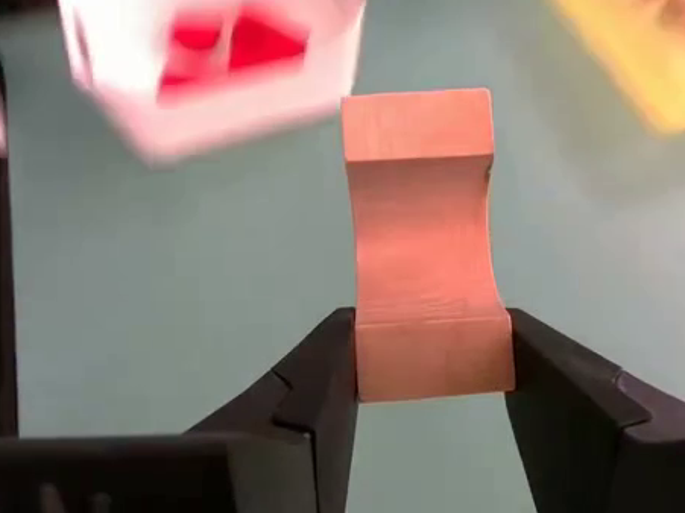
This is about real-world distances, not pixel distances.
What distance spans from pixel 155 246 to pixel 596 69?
38.1cm

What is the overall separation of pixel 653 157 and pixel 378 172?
1.166ft

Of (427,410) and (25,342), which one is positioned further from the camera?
(25,342)

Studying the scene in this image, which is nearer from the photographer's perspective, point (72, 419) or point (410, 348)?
point (410, 348)

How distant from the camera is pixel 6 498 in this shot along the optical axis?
1.45 inches

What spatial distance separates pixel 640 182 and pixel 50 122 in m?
0.446

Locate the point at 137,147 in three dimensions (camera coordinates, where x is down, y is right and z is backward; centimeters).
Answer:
(-8.0, -14.9, -37.8)

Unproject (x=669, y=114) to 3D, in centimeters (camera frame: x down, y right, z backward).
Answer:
(-11.7, 26.9, -37.8)

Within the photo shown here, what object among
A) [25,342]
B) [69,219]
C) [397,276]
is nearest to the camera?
[397,276]

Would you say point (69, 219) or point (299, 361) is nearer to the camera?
point (299, 361)

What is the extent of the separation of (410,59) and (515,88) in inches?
3.58

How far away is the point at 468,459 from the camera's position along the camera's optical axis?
0.901ft

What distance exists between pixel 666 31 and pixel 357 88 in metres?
0.295

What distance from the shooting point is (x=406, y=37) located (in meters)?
0.422

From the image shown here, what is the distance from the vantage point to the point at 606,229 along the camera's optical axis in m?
0.335

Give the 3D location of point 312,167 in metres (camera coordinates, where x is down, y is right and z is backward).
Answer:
(-0.065, -0.021, -0.366)

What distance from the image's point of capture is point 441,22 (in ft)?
1.409

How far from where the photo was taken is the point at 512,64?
0.407m

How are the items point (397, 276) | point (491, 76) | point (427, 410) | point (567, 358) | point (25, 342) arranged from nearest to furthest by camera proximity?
1. point (567, 358)
2. point (397, 276)
3. point (427, 410)
4. point (25, 342)
5. point (491, 76)

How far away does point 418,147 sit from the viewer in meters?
0.099

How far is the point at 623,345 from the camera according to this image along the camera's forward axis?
298 mm

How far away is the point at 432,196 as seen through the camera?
0.352 ft

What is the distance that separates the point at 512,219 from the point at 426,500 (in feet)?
0.629
